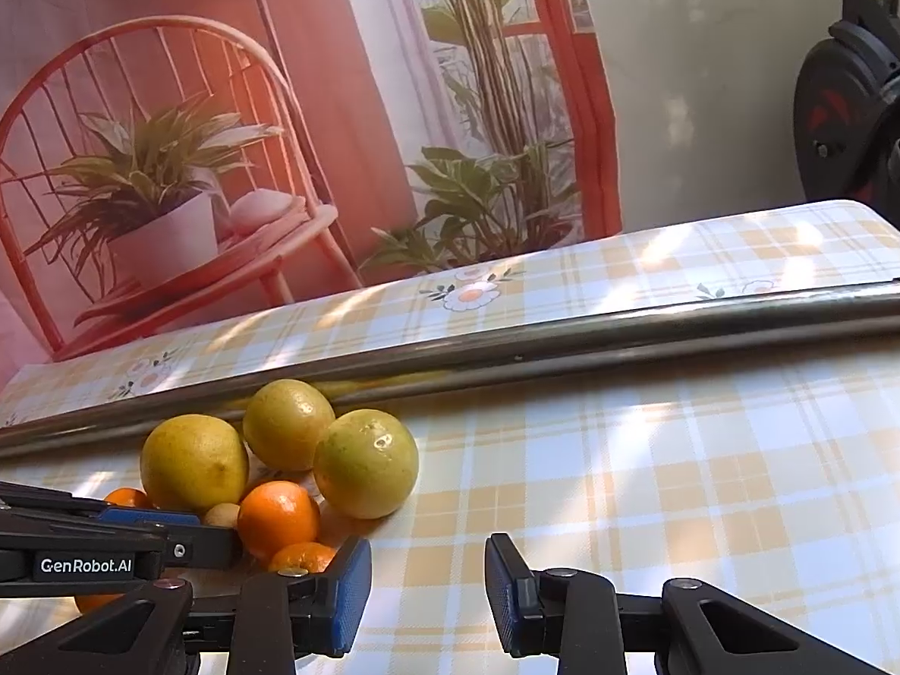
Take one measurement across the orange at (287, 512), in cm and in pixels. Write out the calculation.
Actual size ~ 3.7 cm
Endpoints: (238, 533), (314, 501)
Size in the image = sqrt((314 - 238)**2 + (533 - 501)**2) = 82 px
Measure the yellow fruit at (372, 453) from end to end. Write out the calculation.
Actual size ~ 4.7 cm
Endpoints: (337, 509), (396, 418)
Size in the image = sqrt((396 - 337)**2 + (509 - 418)**2) = 108 px
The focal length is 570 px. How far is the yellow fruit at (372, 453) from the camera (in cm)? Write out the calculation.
Depth = focal length * actual size / size in the image = 570 * 4.7 / 108 = 24.8 cm
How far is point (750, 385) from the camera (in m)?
0.24
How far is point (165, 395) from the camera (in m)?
0.34
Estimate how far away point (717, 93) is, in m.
1.03
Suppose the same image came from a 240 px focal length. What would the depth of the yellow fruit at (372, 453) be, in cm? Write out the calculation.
Depth = focal length * actual size / size in the image = 240 * 4.7 / 108 = 10.4 cm
